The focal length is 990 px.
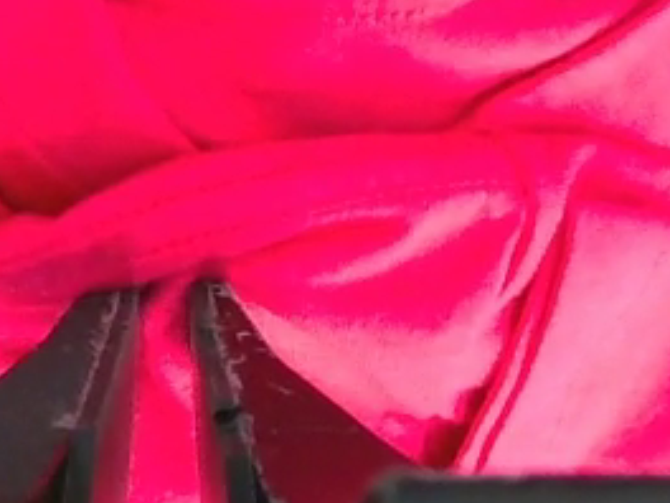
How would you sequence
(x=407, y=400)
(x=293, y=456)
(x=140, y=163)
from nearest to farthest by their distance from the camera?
1. (x=293, y=456)
2. (x=140, y=163)
3. (x=407, y=400)

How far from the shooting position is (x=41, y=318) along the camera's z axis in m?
0.13

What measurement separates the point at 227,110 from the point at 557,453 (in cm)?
9.6

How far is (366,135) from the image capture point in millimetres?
139

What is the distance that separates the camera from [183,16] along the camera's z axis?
0.408ft

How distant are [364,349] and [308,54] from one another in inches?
1.86

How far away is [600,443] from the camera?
19.1cm

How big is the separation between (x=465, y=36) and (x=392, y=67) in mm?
11

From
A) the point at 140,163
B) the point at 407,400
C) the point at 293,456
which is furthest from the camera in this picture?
the point at 407,400

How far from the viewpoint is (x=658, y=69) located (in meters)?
0.15

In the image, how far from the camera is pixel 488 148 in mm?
146

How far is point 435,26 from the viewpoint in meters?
0.14

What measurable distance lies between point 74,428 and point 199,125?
0.06 m

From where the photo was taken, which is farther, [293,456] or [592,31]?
[592,31]

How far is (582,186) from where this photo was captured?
15.8cm

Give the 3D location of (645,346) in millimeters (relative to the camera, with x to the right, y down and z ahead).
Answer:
(52, 16, 181)

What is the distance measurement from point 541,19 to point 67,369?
0.270 ft

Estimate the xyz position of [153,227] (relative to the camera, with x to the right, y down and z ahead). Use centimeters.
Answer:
(-2.4, -0.3, 12.9)

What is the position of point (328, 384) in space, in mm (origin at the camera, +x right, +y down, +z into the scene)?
(-2, 20, 158)

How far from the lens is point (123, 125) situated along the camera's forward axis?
12.5 centimetres

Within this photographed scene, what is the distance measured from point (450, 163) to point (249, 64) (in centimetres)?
3.3

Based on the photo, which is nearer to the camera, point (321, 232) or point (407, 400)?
point (321, 232)
